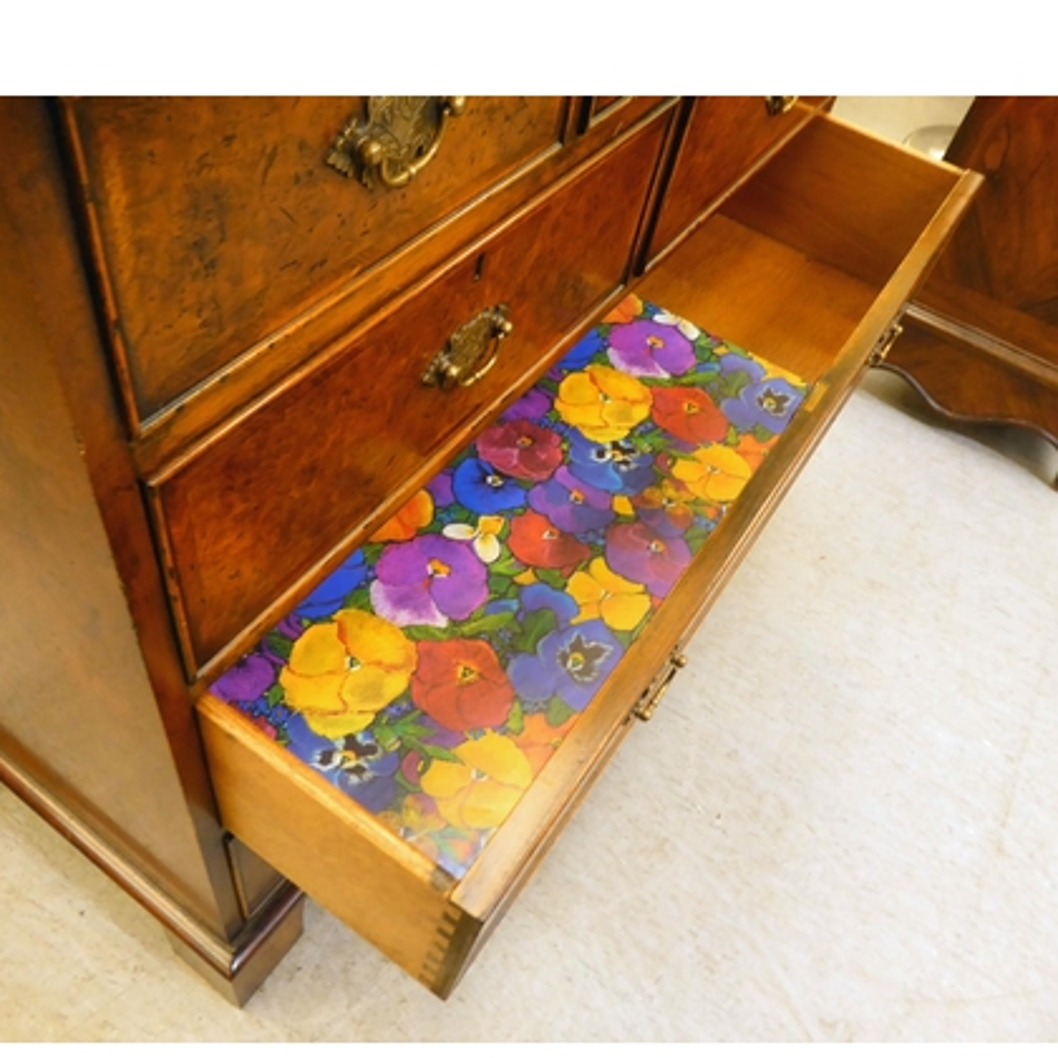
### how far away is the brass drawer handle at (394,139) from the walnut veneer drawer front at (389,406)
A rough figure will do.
20 cm

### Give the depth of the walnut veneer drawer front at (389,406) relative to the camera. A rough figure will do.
92 cm

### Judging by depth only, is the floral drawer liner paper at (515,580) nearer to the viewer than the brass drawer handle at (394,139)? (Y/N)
N

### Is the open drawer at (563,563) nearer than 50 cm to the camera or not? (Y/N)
N

